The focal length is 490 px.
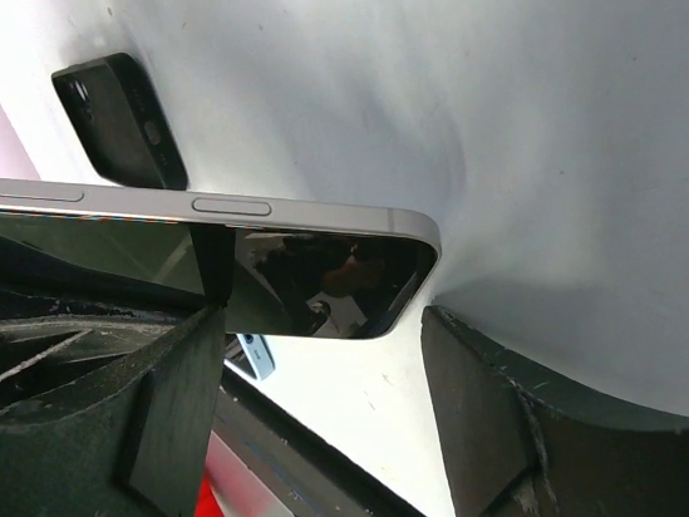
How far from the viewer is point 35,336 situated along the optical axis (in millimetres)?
143

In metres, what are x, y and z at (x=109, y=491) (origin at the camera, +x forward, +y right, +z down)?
(0.070, -0.035, 0.034)

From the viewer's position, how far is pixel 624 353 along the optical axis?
10.5 cm

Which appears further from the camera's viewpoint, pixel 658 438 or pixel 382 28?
pixel 382 28

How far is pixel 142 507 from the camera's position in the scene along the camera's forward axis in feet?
0.272

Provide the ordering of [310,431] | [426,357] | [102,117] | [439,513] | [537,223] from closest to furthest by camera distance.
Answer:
1. [537,223]
2. [426,357]
3. [439,513]
4. [102,117]
5. [310,431]

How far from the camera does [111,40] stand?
0.241 meters

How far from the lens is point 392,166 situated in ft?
0.430

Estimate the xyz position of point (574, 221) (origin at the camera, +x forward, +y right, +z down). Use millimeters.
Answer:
(99, 46, -7)

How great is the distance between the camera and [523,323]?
0.122 m

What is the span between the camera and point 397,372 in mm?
183

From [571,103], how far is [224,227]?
72 mm

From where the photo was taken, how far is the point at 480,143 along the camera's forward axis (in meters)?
0.107

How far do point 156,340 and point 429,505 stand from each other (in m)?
0.163

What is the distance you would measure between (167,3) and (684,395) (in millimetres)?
199

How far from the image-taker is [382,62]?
116mm

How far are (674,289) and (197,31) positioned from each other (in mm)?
165

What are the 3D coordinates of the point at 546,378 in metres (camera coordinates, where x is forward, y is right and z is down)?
(0.089, 0.036, 0.021)

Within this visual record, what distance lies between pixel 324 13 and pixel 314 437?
270 millimetres

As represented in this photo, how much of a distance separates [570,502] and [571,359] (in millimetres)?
59

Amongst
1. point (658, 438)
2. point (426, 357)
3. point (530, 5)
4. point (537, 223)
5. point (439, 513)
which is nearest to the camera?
point (658, 438)

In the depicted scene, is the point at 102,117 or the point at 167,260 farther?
the point at 102,117

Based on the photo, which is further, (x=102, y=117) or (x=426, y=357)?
(x=102, y=117)
